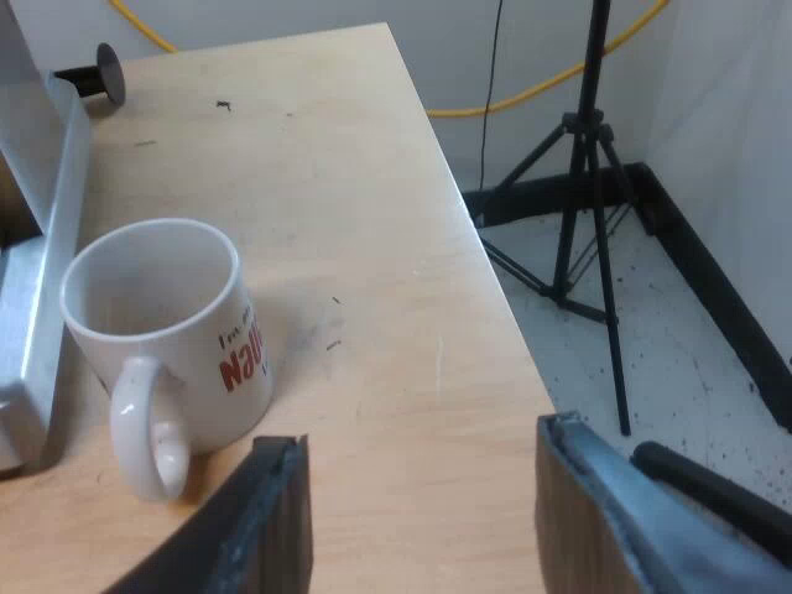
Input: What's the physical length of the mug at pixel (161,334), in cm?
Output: around 12.1 centimetres
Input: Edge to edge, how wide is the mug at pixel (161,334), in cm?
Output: around 7.7 centimetres
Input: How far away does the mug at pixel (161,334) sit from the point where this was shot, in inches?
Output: around 12.9 inches
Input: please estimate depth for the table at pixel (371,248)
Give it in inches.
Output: around 19.9 inches
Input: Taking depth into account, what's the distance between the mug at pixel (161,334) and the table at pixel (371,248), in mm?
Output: around 203 millimetres
